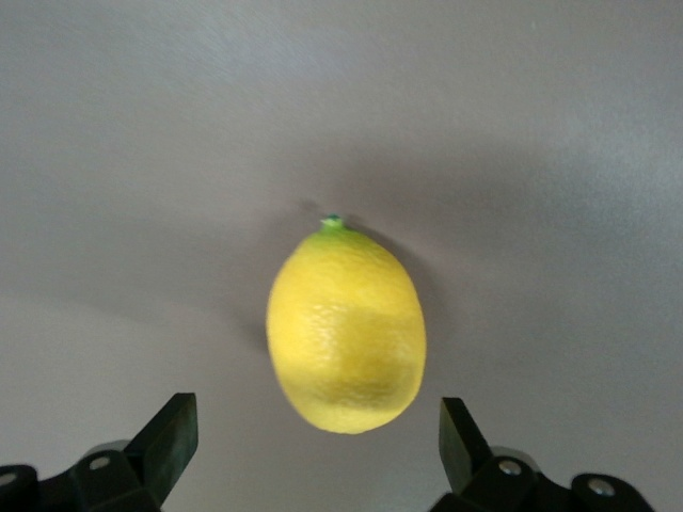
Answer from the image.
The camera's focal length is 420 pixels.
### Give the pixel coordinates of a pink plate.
Can't see any pink plate.

### Does the camera see the point at (570, 432) at a greater distance than the point at (533, 105)?
Yes.

### Guess how far the point at (352, 229) is from the lens.
18.3 cm.

### Find the lemon and give the pixel.
(346, 326)

